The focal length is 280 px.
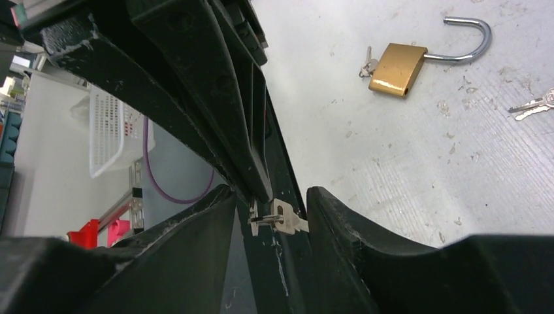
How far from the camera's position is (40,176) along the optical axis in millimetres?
1940

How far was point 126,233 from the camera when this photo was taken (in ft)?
2.632

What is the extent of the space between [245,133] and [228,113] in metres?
0.014

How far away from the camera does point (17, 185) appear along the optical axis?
184.2 centimetres

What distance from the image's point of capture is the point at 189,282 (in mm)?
79

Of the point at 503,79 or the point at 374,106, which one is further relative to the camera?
the point at 374,106

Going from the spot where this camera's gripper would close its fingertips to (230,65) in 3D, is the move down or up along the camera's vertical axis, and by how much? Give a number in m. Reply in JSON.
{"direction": "up", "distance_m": 0.054}

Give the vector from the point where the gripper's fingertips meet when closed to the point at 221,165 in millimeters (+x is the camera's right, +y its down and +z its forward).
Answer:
(-24, -13, -4)

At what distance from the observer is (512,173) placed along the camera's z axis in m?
0.277

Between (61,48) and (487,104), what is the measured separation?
0.367m

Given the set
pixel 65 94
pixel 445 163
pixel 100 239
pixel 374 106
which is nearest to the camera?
pixel 445 163

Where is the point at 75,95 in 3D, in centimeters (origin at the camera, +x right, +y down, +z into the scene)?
(-171.1, -52.6, 240.6)

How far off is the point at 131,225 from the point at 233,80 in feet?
2.730

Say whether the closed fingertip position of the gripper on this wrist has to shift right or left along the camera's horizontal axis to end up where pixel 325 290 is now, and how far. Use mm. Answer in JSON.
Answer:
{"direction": "right", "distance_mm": 22}

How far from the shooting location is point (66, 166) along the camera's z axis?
2.068 m

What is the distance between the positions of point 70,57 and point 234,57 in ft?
0.245

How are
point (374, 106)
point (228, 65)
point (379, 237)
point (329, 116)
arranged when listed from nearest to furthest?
point (379, 237), point (228, 65), point (374, 106), point (329, 116)

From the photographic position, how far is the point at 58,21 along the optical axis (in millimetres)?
87

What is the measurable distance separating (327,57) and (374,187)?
0.228m

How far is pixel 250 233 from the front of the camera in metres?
0.494

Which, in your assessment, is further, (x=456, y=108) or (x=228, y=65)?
(x=456, y=108)

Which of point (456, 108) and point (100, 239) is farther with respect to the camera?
point (100, 239)

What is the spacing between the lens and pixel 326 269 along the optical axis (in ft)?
0.337

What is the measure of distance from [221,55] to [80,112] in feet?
8.977

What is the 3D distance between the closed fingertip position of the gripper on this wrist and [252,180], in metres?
0.010

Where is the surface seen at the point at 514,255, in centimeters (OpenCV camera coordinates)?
(2.8, 1.2, 3.3)

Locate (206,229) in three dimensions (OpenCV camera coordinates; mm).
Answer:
(-23, 25, 96)
